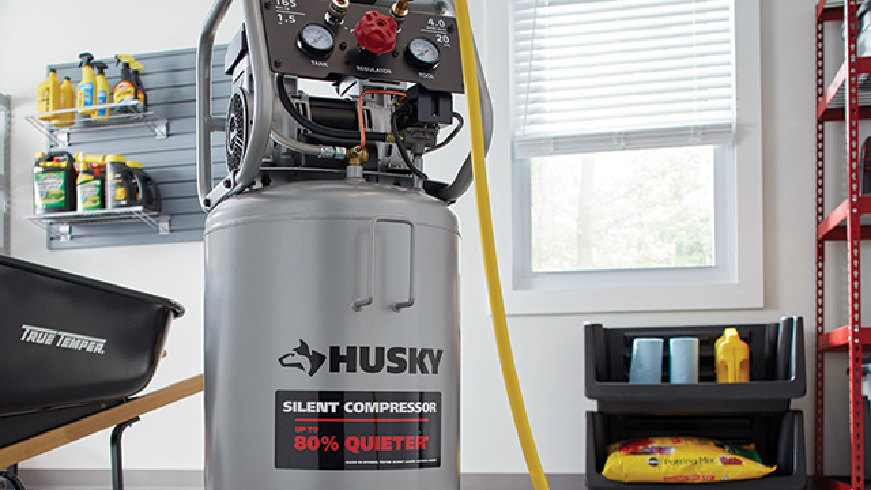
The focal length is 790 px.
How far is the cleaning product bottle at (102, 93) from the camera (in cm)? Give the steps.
Opposite edges: (101, 61), (102, 119)
Real span: about 28.6 cm
Span in the image = sqrt((102 - 101)^2 + (119 - 61)^2) = 58 px
Distance from the camera = focal length * real span / span in the image = 790 * 28.6 / 58 = 389.6 cm
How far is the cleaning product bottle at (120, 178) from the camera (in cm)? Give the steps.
Opposite edges: (118, 154), (119, 208)
Real span: about 25.5 cm
Span in the image = sqrt((119 - 118)^2 + (208 - 154)^2) = 54 px
Distance from the camera = focal length * real span / span in the image = 790 * 25.5 / 54 = 373.1 cm
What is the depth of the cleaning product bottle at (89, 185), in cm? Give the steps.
Opposite edges: (91, 155), (90, 210)
Real span: about 26.7 cm
Span in the image = sqrt((91 - 90)^2 + (210 - 155)^2) = 55 px
Distance from the camera = focal length * real span / span in the image = 790 * 26.7 / 55 = 383.5 cm
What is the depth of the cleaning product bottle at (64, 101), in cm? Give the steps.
Opposite edges: (68, 76), (61, 126)
Real span: about 25.3 cm
Span in the image = sqrt((68 - 61)^2 + (126 - 76)^2) = 50 px
Distance from the camera = focal length * real span / span in the image = 790 * 25.3 / 50 = 399.7 cm
